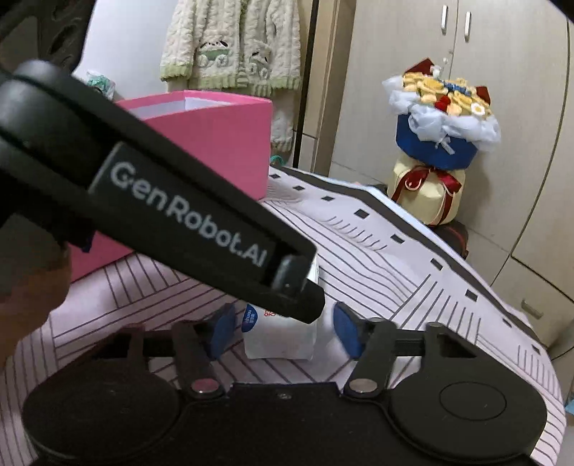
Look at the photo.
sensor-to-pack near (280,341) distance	0.135 m.
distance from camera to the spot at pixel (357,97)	0.766 m.
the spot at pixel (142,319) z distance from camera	0.161 m.
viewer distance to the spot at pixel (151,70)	1.105 m.
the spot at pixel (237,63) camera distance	0.802 m.
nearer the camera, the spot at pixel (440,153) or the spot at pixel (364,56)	The spot at pixel (440,153).
